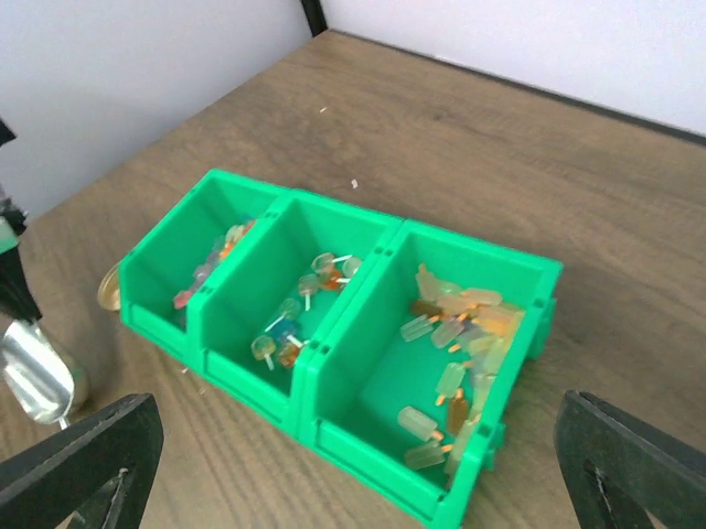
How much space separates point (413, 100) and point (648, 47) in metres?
0.27

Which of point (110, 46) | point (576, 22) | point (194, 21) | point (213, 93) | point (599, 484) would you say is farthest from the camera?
point (213, 93)

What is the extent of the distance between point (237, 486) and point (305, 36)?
0.82m

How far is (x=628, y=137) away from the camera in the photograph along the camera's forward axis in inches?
17.37

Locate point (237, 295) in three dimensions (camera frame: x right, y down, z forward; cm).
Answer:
(-9.8, 2.7, 37.3)

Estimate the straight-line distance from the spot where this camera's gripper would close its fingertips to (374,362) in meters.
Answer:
0.26

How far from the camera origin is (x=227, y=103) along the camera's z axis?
2.395 feet

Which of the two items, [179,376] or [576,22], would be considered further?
[576,22]

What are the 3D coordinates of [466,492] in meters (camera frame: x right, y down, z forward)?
(0.064, 0.127, 0.237)

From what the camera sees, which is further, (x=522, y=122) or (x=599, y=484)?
(x=522, y=122)

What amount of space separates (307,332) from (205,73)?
1.976 feet

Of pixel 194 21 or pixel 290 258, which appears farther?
pixel 194 21

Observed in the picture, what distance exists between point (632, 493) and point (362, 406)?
28.3cm

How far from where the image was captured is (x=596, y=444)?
0.08 metres

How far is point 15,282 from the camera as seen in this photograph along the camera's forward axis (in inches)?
15.79

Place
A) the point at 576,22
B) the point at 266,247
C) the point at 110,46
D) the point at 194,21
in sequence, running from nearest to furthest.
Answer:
the point at 266,247, the point at 576,22, the point at 110,46, the point at 194,21

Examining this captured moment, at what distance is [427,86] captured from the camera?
1.959 feet

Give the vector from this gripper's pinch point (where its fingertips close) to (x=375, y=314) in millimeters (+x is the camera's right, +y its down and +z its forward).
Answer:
(17, 4, 233)

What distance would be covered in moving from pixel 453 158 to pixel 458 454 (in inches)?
12.74

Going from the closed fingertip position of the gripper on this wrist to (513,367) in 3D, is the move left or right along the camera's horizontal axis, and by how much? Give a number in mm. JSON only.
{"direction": "right", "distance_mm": 94}

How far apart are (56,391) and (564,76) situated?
25.50 inches

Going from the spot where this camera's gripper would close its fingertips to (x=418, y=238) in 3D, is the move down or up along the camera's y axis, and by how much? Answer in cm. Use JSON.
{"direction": "up", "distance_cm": 5.5}

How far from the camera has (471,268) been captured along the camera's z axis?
0.33 m

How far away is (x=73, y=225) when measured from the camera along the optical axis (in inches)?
24.77

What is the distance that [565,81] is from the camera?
20.26 inches

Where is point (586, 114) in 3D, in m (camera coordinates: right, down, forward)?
(0.264, -0.169, 0.479)

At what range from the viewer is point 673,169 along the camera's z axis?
1.318 ft
